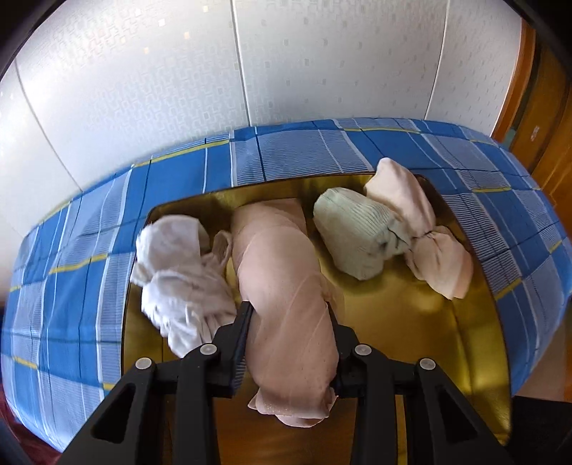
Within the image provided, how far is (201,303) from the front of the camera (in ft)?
0.421

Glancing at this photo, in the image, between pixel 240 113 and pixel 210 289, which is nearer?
pixel 210 289

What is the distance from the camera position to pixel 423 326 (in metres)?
0.155

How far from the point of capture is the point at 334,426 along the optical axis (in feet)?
0.400

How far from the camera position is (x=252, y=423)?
12.6cm

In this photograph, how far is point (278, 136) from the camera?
0.961 feet

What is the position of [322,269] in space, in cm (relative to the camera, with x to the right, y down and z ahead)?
(3.4, 1.9, 18.9)

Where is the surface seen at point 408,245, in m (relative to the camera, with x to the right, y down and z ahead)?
(0.092, -0.002, 0.143)

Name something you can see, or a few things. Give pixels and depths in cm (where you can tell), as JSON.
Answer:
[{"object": "blue checked bed sheet", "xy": [79, 286]}, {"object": "rolled pink cloth", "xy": [282, 286]}, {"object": "gold tray", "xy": [411, 322], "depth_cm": 15.9}, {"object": "pale green roll", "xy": [358, 236], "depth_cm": 15.0}]

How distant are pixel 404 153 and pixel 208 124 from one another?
12.52 inches

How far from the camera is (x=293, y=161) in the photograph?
10.45 inches

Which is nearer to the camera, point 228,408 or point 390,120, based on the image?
point 228,408

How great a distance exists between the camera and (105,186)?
0.275 m

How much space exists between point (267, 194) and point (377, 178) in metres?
0.092

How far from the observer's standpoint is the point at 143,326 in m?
0.138

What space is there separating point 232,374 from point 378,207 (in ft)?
0.448

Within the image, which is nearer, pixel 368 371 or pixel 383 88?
pixel 368 371

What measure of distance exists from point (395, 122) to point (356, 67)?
0.131m
